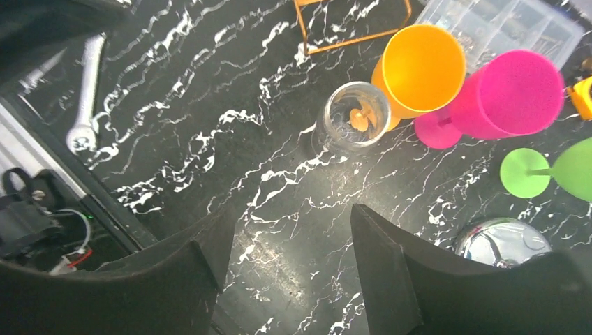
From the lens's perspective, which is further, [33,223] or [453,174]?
[453,174]

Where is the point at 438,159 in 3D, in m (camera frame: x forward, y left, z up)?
(0.451, -0.213, 0.017)

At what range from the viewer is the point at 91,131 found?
1.471 ft

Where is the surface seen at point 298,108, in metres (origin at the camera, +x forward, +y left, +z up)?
(0.455, -0.003, 0.093)

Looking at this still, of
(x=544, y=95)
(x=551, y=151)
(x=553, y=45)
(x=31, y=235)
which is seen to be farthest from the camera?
(x=551, y=151)

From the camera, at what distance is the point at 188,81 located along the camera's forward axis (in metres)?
0.457

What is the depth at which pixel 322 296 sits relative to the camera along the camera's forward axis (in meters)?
0.444

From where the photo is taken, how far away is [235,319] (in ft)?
1.454

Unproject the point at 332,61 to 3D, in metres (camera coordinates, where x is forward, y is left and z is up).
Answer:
(0.457, -0.055, 0.166)

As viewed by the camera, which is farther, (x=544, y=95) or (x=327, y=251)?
(x=327, y=251)

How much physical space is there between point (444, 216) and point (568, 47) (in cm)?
29.0

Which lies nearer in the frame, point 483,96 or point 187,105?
point 483,96

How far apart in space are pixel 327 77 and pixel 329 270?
11.31 inches

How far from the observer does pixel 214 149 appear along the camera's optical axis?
0.453 meters

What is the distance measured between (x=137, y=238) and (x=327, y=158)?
30.8cm

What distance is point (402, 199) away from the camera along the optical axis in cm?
44.9

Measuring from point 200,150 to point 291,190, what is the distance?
0.148 metres

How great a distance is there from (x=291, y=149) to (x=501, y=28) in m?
0.345

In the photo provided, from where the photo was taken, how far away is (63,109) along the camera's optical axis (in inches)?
17.96

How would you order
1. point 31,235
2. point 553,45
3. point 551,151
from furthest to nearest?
point 551,151 > point 553,45 > point 31,235

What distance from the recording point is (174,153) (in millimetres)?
453

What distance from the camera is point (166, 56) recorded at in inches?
18.06

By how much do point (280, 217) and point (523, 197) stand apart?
1.191 feet
